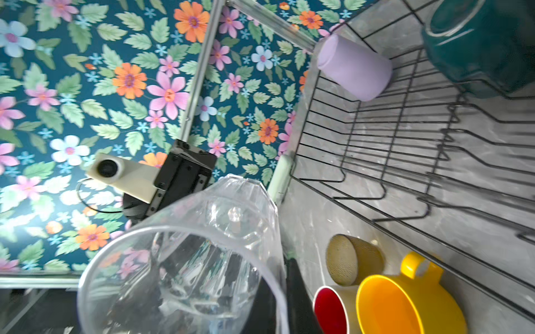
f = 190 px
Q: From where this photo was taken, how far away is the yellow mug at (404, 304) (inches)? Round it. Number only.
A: 10
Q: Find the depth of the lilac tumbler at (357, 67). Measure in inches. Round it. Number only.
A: 14
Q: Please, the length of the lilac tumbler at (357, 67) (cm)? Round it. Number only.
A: 14
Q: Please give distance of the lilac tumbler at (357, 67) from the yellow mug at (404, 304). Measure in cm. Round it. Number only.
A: 36
